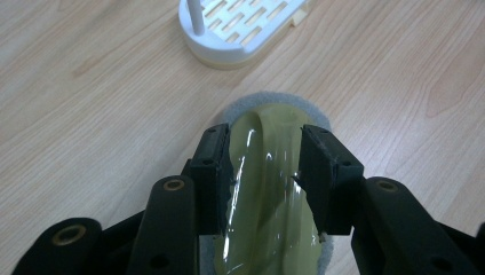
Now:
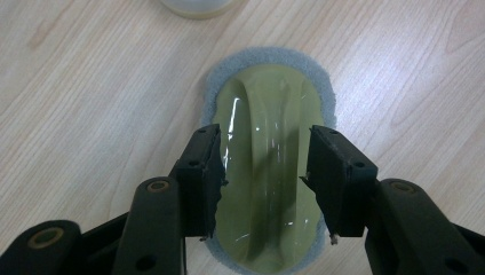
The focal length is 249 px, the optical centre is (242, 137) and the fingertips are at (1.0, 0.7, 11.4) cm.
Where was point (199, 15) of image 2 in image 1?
[222, 65]
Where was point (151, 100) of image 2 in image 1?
[168, 129]
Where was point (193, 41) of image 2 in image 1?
[214, 86]
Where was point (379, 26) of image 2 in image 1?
[369, 91]
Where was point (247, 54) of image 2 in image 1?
[261, 96]
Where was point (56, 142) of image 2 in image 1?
[70, 158]
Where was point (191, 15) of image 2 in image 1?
[215, 65]
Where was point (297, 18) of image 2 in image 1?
[303, 77]
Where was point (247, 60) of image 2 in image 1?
[260, 100]
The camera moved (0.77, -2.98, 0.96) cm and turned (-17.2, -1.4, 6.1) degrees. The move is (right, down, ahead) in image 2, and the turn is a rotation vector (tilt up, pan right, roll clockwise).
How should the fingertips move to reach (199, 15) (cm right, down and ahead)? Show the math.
In image 1: (222, 65)
Lens distortion: small
Without the rotation = (222, 65) rotated by (17.2, 1.4, -6.1) degrees = (213, -24)
Shift in y = -24 − 15 = -39 px
Pixels from centre = -24 − 137 = -161 px
Depth = (focal length × move down − pixels from centre × move ahead) ÷ shift = (249 × (-2.98) − (-161) × 0.96) ÷ (-39) = (-742.02 − (-154.56)) ÷ (-39) = -587.46 ÷ (-39) = 15.1 cm
Right of the camera = (x − centre x) × depth ÷ focal length = (199 − 242) × 15.1 ÷ 249 = -2.6 cm
Down from the camera = (y − centre y) × depth ÷ focal length = (15 − 137) × 15.1 ÷ 249 = -7.4 cm
Offset = (right, down, depth) − fingertips = (-2.6, -7.4, 15.1) − (1.0, 0.7, 11.4) = (-3.6, -8.1, 3.7) cm
Between the fingers? no
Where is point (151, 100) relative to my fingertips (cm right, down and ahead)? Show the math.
In image 1: (168, 129)
Lens distortion: small
Without the rotation = (168, 129) rotated by (17.2, 1.4, -6.1) degrees = (166, 60)
Shift in y = 60 − 100 = -40 px
Pixels from centre = 60 − 137 = -77 px
Depth = (focal length × move down − pixels from centre × move ahead) ÷ shift = (249 × (-2.98) − (-77) × 0.96) ÷ (-40) = (-742.02 − (-73.92)) ÷ (-40) = -668.1 ÷ (-40) = 16.7 cm
Right of the camera = (x − centre x) × depth ÷ focal length = (151 − 242) × 16.7 ÷ 249 = -6.1 cm
Down from the camera = (y − centre y) × depth ÷ focal length = (100 − 137) × 16.7 ÷ 249 = -2.5 cm
Offset = (right, down, depth) − fingertips = (-6.1, -2.5, 16.7) − (1.0, 0.7, 11.4) = (-7.1, -3.2, 5.3) cm
Between the fingers? no
